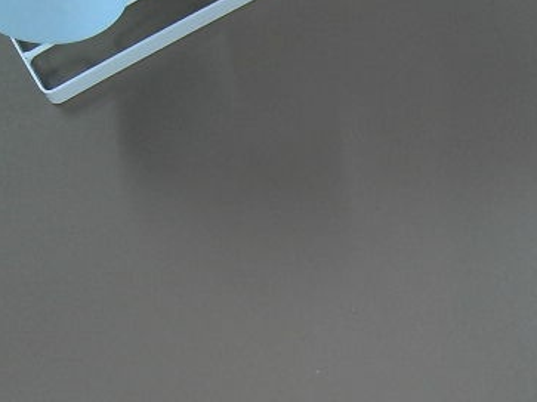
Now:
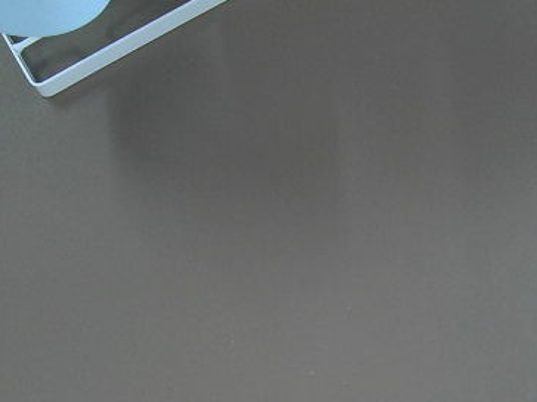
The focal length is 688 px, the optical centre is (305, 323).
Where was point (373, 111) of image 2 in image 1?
[374, 118]
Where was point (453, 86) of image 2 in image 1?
[451, 94]
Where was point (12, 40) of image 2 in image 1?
[23, 48]
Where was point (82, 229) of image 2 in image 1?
[90, 232]
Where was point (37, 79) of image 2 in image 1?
[47, 86]
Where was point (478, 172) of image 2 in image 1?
[476, 177]
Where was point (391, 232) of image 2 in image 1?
[392, 235]
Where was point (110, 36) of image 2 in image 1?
[118, 45]
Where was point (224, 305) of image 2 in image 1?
[230, 306]
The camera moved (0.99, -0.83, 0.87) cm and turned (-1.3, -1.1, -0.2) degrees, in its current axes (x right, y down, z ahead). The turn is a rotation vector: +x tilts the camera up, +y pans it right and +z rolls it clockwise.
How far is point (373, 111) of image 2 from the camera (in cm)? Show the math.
Same point in image 1: (374, 118)
Lens distortion: small
With the camera's turn undone = (374, 118) rotated by (1.3, 1.1, 0.2) degrees = (389, 101)
Disparity in x = 389 - 373 = 16 px
Pixels from centre = 389 - 305 = 84 px
Depth = (focal length * move right - pixels from centre * move ahead) / disparity = (688 * 0.99 - 84 * 0.87) / 16 = (681.12 - 73.08) / 16 = 608.04 / 16 = 38.0 cm
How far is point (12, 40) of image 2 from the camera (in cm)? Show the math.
Same point in image 1: (23, 48)
Lens distortion: small
With the camera's turn undone = (23, 48) rotated by (1.3, 1.1, 0.2) degrees = (37, 31)
Disparity in x = 37 - 12 = 25 px
Pixels from centre = 37 - 305 = -268 px
Depth = (focal length * move right - pixels from centre * move ahead) / disparity = (688 * 0.99 - (-268) * 0.87) / 25 = (681.12 - (-233.16)) / 25 = 914.28 / 25 = 36.6 cm
